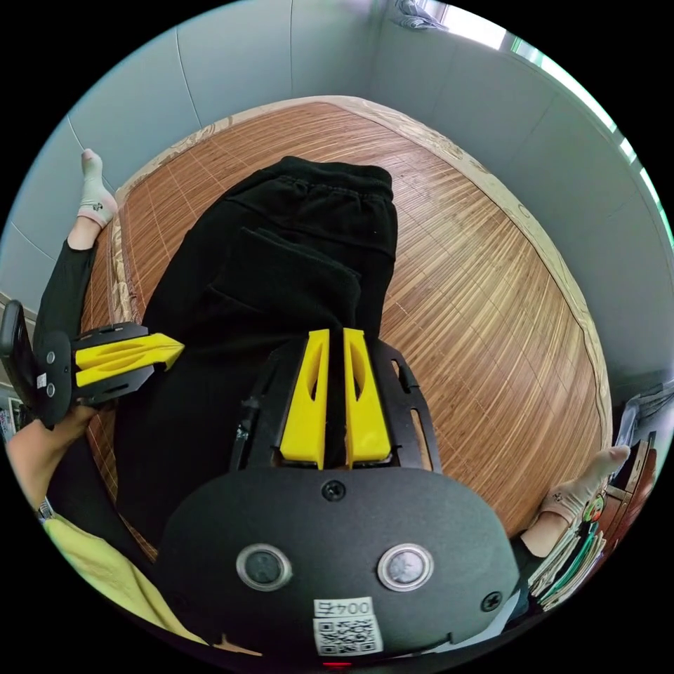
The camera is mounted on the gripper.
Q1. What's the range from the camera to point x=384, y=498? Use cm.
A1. 4.2 cm

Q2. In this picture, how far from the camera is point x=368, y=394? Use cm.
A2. 8.0 cm

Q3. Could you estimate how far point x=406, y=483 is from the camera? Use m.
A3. 0.045 m

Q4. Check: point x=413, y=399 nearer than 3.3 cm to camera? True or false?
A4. false

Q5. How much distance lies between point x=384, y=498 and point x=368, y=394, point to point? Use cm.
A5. 4.3 cm

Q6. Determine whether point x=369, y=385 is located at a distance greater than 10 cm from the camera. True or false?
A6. false

